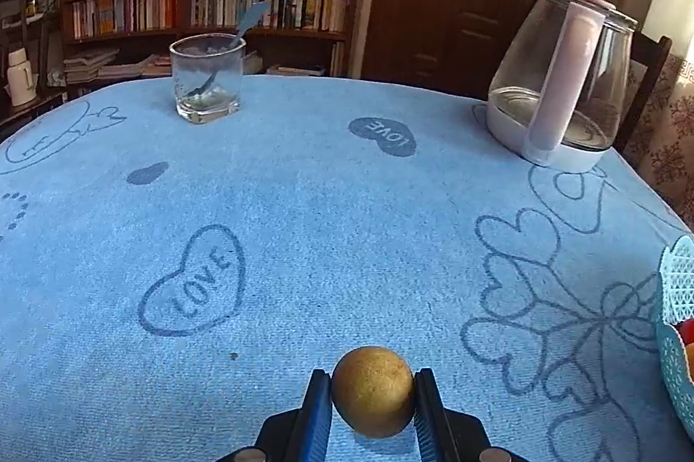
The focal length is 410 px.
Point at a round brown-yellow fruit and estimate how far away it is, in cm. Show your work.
Position in the image: (370, 379)
Edges: (332, 392), (412, 392)
Size in pixels = 412 - 332 = 80 px
Real size: about 2.3 cm
Depth = focal length * real size / size in pixels = 410 * 2.3 / 80 = 11.8 cm
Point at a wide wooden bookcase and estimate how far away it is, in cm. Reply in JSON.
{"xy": [157, 9], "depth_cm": 146.9}
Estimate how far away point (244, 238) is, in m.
0.242
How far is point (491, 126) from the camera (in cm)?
42.2
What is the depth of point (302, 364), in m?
0.191
